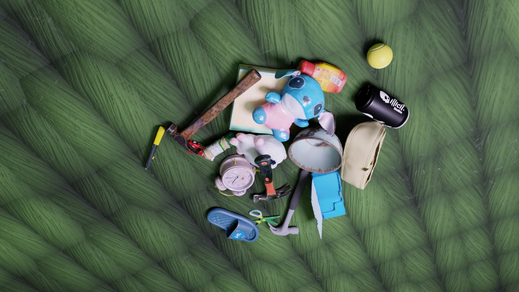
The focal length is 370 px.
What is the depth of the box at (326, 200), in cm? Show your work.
Opposite edges: (311, 175), (321, 238)
True span: about 21.7 cm
Span in pixels = sqrt((321 - 311)^2 + (238 - 175)^2) = 64 px
Distance = focal length * true span / span in pixels = 370 * 21.7 / 64 = 125.5 cm
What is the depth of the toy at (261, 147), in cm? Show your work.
Opposite edges: (229, 143), (284, 147)
True span: about 16.3 cm
Span in pixels = sqrt((284 - 229)^2 + (147 - 143)^2) = 55 px
Distance = focal length * true span / span in pixels = 370 * 16.3 / 55 = 109.7 cm
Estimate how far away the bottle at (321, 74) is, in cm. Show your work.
Opposite edges: (300, 60), (342, 88)
True span: about 13.7 cm
Span in pixels = sqrt((342 - 300)^2 + (88 - 60)^2) = 50 px
Distance = focal length * true span / span in pixels = 370 * 13.7 / 50 = 101.4 cm
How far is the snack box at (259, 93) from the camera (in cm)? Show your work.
Opposite edges: (265, 67), (254, 133)
True span: about 18.9 cm
Span in pixels = sqrt((265 - 254)^2 + (133 - 67)^2) = 67 px
Distance = focal length * true span / span in pixels = 370 * 18.9 / 67 = 104.4 cm
